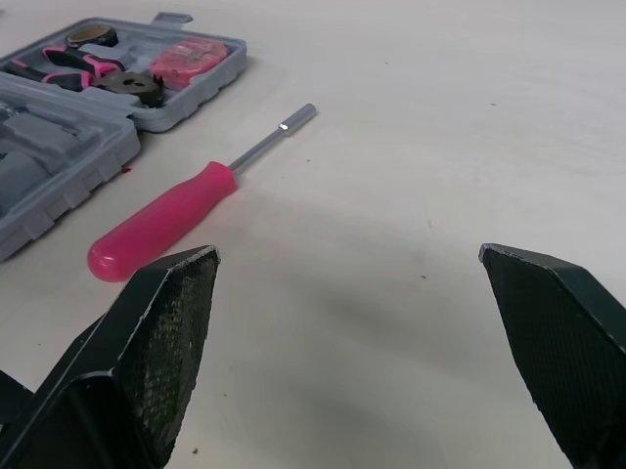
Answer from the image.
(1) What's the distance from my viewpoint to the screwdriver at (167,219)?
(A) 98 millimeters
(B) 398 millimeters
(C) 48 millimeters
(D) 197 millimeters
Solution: D
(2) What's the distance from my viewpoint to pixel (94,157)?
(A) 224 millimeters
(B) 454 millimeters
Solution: A
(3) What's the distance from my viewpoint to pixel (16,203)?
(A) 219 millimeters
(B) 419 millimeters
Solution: A
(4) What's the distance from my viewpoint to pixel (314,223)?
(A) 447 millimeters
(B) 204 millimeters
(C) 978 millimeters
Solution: B
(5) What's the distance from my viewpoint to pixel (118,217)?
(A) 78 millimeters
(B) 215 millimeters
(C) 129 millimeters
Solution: B
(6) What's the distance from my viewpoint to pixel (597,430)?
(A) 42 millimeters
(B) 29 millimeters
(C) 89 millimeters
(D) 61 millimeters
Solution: D
